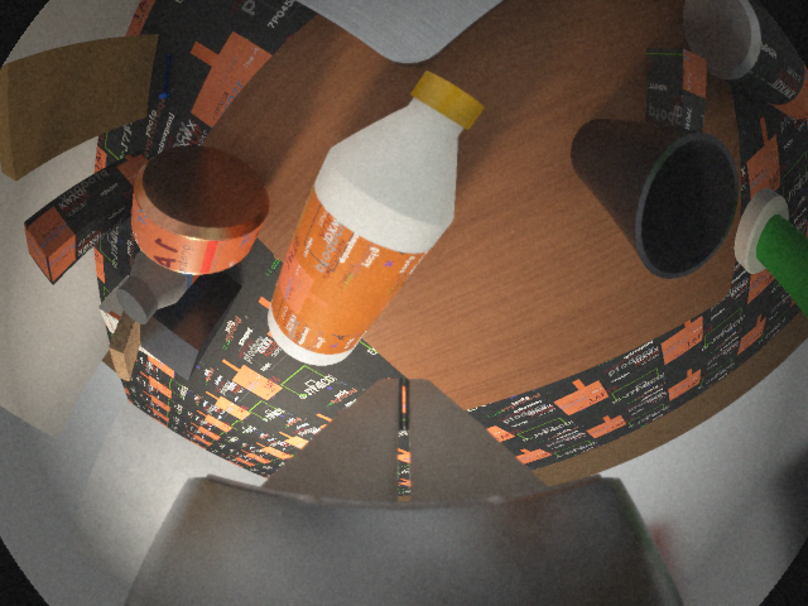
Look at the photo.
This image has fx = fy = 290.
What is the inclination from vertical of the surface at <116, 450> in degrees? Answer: 0°.
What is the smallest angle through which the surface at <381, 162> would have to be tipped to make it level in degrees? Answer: 37°.
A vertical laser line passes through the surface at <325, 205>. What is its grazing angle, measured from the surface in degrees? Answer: 50°.
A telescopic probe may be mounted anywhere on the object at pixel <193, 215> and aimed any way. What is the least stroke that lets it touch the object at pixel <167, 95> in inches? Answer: 2.0 inches.
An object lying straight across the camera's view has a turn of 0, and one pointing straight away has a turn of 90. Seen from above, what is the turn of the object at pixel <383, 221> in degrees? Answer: 59°.
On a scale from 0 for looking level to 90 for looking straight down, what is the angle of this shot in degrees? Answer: 48°.
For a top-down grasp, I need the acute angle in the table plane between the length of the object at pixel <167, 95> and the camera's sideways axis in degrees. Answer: 71°.
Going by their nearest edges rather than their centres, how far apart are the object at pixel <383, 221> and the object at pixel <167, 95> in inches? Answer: 5.6 inches.
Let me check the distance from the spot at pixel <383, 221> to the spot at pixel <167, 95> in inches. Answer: 7.5 inches.
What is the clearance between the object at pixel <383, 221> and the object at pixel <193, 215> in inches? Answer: 0.8 inches.
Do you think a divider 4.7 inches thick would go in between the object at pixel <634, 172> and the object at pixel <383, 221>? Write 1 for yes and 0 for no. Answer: 0
